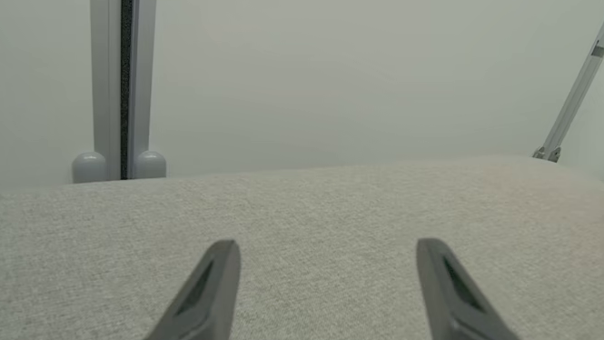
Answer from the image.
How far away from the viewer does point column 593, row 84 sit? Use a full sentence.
From the viewpoint of this photo, point column 593, row 84 is 106.5 centimetres away.
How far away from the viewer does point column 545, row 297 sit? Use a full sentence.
From the viewpoint of this photo, point column 545, row 297 is 23.2 centimetres away.
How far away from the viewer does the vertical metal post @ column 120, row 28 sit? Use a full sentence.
From the viewpoint of this photo, the vertical metal post @ column 120, row 28 is 54.5 centimetres away.
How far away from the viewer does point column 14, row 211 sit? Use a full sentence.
From the viewpoint of this photo, point column 14, row 211 is 23.5 centimetres away.
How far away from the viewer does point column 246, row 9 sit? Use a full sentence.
From the viewpoint of this photo, point column 246, row 9 is 58.8 centimetres away.
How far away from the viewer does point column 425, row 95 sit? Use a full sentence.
From the viewpoint of this photo, point column 425, row 95 is 81.6 centimetres away.
